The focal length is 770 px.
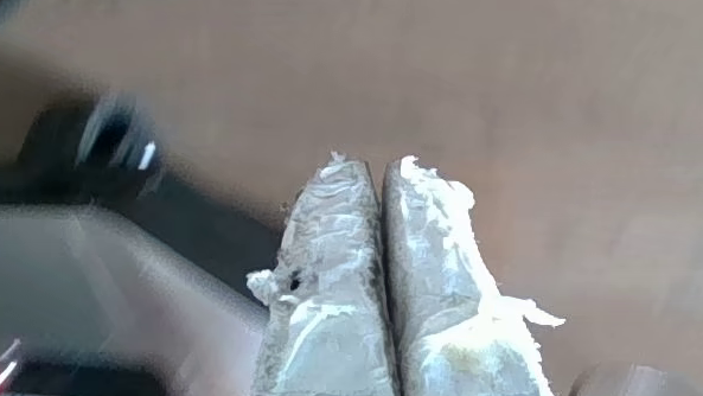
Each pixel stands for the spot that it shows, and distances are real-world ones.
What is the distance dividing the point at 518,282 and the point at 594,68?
0.616ft

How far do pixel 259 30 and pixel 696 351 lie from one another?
44.5 centimetres

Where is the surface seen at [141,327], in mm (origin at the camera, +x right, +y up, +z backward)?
(-120, -74, -429)

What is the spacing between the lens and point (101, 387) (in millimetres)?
459

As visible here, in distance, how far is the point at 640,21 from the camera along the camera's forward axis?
21.43 inches

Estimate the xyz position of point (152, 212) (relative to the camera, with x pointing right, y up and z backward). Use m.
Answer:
(-0.111, -0.009, -0.420)

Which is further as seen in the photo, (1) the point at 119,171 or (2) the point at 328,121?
(2) the point at 328,121

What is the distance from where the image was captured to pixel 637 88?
0.562m

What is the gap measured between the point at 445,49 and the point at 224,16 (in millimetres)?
173

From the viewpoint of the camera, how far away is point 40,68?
651mm

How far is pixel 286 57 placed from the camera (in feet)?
1.987

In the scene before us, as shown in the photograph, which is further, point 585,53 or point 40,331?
point 585,53

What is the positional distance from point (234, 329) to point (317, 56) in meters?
0.258

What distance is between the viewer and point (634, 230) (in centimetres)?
60.7

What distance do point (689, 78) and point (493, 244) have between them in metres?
0.190

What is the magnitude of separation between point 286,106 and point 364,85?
6.7 cm

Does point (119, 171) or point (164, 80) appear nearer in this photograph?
point (119, 171)

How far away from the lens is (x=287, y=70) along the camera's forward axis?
0.610 m

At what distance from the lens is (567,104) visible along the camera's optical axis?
0.577 m

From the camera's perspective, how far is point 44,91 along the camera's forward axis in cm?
65.9

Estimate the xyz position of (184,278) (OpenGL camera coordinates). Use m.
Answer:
(-0.091, -0.044, -0.410)
